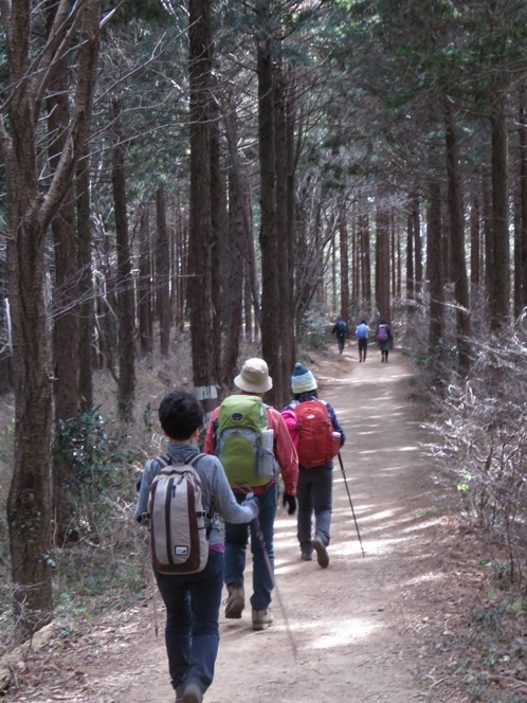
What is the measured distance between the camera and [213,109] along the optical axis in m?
16.7

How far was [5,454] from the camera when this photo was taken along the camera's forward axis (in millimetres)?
18729

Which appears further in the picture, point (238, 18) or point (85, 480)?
point (238, 18)

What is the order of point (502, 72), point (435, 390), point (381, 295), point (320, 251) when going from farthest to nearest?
point (381, 295) → point (320, 251) → point (435, 390) → point (502, 72)

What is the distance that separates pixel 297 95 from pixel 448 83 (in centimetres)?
961

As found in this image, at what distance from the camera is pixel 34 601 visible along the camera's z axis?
6.80 metres

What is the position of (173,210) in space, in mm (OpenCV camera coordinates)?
(-4468, -6980, 43374)

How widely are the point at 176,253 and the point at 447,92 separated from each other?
1539 inches

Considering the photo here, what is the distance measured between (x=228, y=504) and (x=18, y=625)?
109 inches

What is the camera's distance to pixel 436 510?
36.4 feet

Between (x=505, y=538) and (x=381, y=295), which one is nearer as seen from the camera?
(x=505, y=538)

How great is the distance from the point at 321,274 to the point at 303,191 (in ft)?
24.5

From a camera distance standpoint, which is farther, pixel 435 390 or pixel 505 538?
pixel 435 390

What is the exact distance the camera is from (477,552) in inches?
335

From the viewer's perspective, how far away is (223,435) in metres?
6.43

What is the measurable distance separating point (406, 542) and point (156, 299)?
131 ft

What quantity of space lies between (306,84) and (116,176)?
6.06m

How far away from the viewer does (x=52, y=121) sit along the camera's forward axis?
37.6 feet

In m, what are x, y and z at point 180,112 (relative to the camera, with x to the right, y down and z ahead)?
(-1.31, -3.76, 13.81)

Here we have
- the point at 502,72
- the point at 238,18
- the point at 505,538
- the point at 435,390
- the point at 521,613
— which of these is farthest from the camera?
the point at 435,390

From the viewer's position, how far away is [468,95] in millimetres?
12433

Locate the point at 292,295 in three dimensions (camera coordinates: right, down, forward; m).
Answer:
(0.82, -1.56, 24.61)

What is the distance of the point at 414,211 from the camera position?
121 ft
